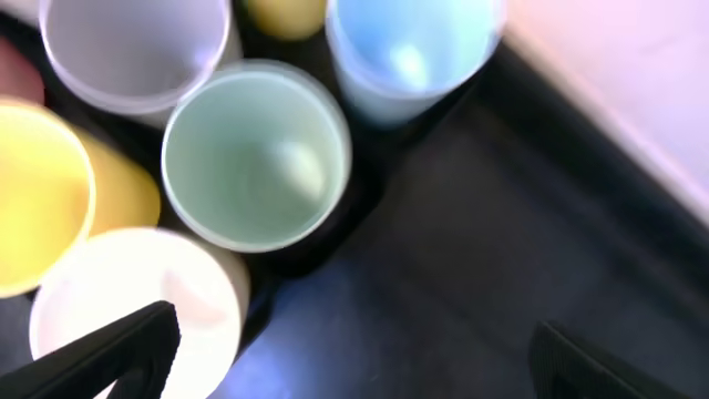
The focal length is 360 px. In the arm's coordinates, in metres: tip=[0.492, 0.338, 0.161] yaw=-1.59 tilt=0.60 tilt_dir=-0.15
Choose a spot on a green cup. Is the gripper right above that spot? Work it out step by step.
Green cup: pixel (256, 156)
Going straight down, the gripper lands at: (334, 269)
Gap right in the image ~ -0.054 m
Gap up in the image ~ 0.072 m
Image right, in the arm's axes = (cos(yaw), sin(yaw)) = (cos(-1.59), sin(-1.59)) = (-0.019, -1.000)
Image up, in the arm's axes = (-sin(yaw), cos(yaw)) = (1.000, -0.019)
Move = gap right * image right + gap up * image up = -0.054 * (-0.019, -1.000) + 0.072 * (1.000, -0.019) = (0.073, 0.053) m
Target = tip + move = (0.492, 0.338) + (0.073, 0.053) = (0.565, 0.391) m
Distance to move = sqrt(0.073**2 + 0.053**2) = 0.090 m
Lined up (within 0.02 m)? 0.090 >= 0.02, so no
